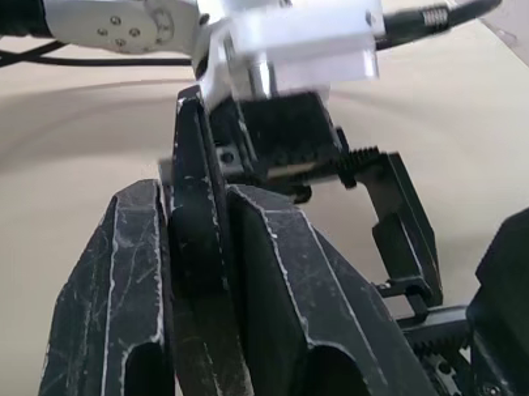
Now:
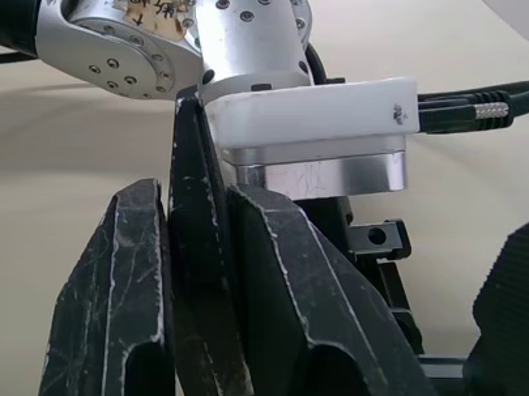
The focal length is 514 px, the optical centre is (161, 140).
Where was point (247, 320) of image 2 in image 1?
on the gripper
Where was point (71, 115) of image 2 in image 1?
[82, 133]
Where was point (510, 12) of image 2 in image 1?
out of view
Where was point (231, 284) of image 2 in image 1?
on the gripper
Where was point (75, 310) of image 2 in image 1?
on the gripper
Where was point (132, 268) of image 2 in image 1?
on the gripper
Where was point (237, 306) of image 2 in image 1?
on the gripper
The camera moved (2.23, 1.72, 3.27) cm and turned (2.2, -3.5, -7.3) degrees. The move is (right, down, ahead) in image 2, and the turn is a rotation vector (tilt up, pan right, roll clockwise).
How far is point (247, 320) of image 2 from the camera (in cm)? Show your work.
In image 1: it moves with the camera, so can't triangulate
Estimated depth ≈ 7.9 cm
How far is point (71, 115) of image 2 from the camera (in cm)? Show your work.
In image 1: (82, 133)
Lens distortion: small
With the camera's turn undone = (82, 133) rotated by (-2.2, 3.5, 7.3) degrees = (114, 145)
Disparity in x = 114 - 71 = 43 px
Pixels from centre = 114 - 161 = -47 px
Depth = (focal length × move right - pixels from centre × move ahead) / disparity = (514 × 2.23 - (-47) × 3.27) / 43 = (1146.22 - (-153.69)) / 43 = 1299.91 / 43 = 30.2 cm
